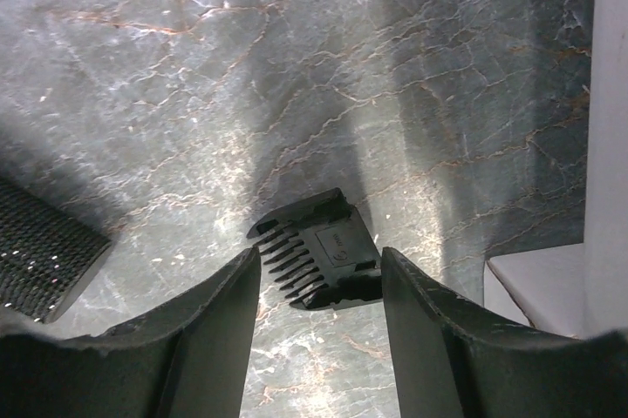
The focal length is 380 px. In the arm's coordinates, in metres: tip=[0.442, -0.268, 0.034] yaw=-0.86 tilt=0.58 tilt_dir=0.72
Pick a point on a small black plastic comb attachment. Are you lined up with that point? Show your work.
Small black plastic comb attachment: pixel (320, 256)
Where the gripper would land: (320, 249)
Offset right in the image ≈ 0.000 m
Offset up in the image ≈ -0.004 m
Image right, in the arm's axes = (cos(yaw), sin(yaw)) = (cos(-0.86), sin(-0.86)) = (0.652, -0.758)
Image up, in the arm's axes = (-sin(yaw), cos(yaw)) = (0.758, 0.652)
Move = offset right × image right + offset up × image up = 0.000 × (0.652, -0.758) + (-0.004) × (0.758, 0.652) = (-0.003, -0.003) m
Target = tip + move = (0.442, -0.268) + (-0.003, -0.003) = (0.439, -0.271) m
Length of the move = √((-0.003)² + (-0.003)²) = 0.004 m
Lined up (within 0.02 m)? 0.004 < 0.02, so yes
